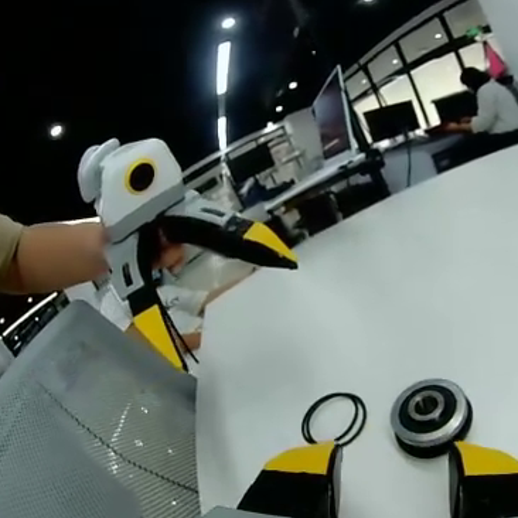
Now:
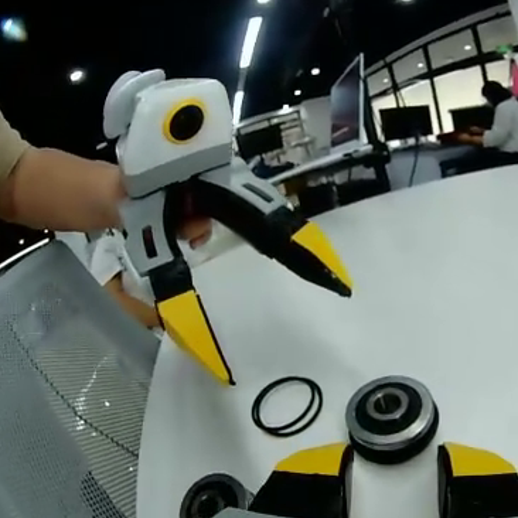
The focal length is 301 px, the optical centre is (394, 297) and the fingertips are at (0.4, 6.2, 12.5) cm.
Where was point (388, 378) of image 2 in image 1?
[424, 382]
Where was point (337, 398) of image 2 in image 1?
[380, 407]
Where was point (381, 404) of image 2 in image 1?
[420, 406]
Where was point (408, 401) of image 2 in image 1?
[444, 400]
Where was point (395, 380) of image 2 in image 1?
[430, 383]
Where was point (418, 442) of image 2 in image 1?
[455, 436]
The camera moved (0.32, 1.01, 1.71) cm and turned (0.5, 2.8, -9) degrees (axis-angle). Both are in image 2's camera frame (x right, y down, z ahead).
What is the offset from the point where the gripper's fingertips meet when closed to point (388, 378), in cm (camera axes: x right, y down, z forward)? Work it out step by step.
Same point in image 1: (424, 382)
Lens distortion: small
Without the rotation = (424, 382) rotated by (-0.5, -2.8, 9) degrees = (395, 387)
Parallax in y = 387 − 378 = 9 px, too small to triangulate
Estimated depth ≈ 14.7 cm
Right of the camera = (x − centre x) × depth ÷ focal length = (388 − 394) × 14.7 ÷ 301 = -0.3 cm
Down from the camera = (y − centre y) × depth ÷ focal length = (378 − 297) × 14.7 ÷ 301 = 4.0 cm
Offset = (right, down, depth) − fingertips = (-0.3, 4.0, 14.7) − (0.4, 6.2, 12.5) = (-0.7, -2.2, 2.2) cm
Would the fingertips close on that exact spot? no
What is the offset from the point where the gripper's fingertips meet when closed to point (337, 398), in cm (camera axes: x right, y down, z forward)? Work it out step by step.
Same point in image 1: (380, 407)
Lens distortion: small
Without the rotation = (380, 407) rotated by (-0.5, -2.8, 9) degrees = (348, 406)
Parallax in x = 348 − 337 = 11 px
Pixels from centre = 348 − 394 = -46 px
Depth = (focal length × move right − pixels from centre × move ahead) ÷ parallax = (301 × 0.32 − (-46) × 1.71) ÷ 11 = (96.32 − (-78.66)) ÷ 11 = 174.98 ÷ 11 = 15.9 cm
Right of the camera ≈ -3.2 cm
Down from the camera ≈ 5.6 cm
Offset = (right, down, depth) − fingertips = (-3.2, 5.6, 15.9) − (0.4, 6.2, 12.5) = (-3.6, -0.6, 3.4) cm
Would the fingertips close on that exact spot? no
